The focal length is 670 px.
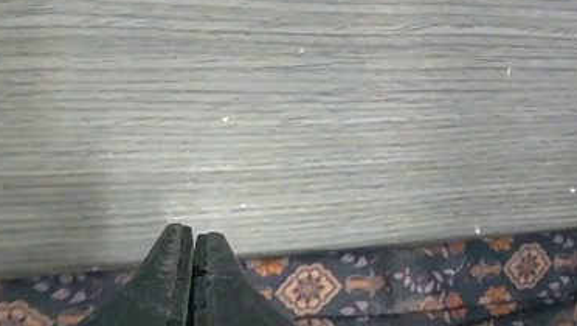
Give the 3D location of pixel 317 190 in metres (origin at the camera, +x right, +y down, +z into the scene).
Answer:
(0.008, 0.008, 0.208)

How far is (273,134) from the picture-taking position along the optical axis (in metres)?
0.20

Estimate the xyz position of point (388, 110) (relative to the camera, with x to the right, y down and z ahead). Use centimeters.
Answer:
(3.1, -1.6, 21.9)

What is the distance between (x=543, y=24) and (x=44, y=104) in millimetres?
174

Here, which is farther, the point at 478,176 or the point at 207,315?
the point at 478,176

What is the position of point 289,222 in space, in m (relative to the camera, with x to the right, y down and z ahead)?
(-0.001, 0.018, 0.204)

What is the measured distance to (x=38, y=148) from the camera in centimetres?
17.0

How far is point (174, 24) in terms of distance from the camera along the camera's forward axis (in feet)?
0.61

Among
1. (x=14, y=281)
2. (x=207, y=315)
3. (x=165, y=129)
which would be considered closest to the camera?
(x=207, y=315)

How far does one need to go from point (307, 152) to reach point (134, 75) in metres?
0.06

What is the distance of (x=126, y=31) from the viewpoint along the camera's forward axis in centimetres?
18.0

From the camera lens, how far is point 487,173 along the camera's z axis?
9.35 inches

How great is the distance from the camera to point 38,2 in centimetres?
16.9

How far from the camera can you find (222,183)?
194 millimetres

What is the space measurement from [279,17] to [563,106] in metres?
0.12

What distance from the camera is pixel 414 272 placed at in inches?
8.60

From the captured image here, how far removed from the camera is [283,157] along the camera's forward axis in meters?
0.20

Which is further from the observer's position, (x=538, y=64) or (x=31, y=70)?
(x=538, y=64)

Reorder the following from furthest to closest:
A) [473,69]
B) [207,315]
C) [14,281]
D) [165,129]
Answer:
[473,69]
[165,129]
[14,281]
[207,315]

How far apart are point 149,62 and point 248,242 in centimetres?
6.0

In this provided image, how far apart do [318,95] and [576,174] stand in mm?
108

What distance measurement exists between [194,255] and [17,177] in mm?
69
